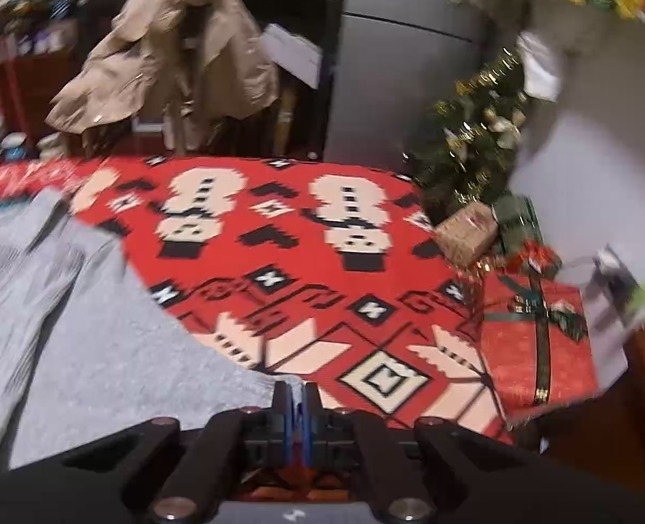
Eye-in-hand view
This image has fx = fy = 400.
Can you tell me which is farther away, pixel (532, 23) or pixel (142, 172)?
pixel (532, 23)
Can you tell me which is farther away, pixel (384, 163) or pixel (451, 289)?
pixel (384, 163)
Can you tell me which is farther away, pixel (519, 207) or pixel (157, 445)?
pixel (519, 207)
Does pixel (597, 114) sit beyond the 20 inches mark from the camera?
yes
